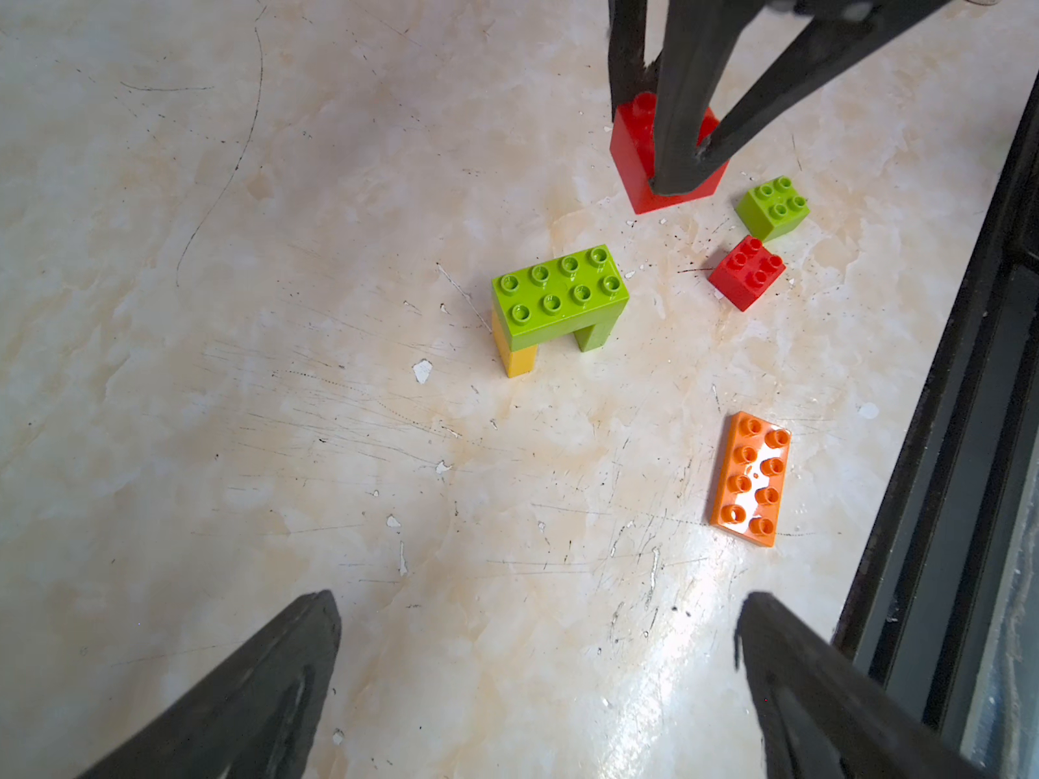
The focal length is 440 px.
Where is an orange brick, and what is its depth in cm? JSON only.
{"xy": [756, 458], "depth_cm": 24.1}
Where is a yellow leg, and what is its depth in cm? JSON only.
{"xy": [518, 361], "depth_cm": 24.1}
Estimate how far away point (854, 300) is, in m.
0.294
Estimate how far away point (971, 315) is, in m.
0.295
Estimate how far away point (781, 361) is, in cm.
27.6
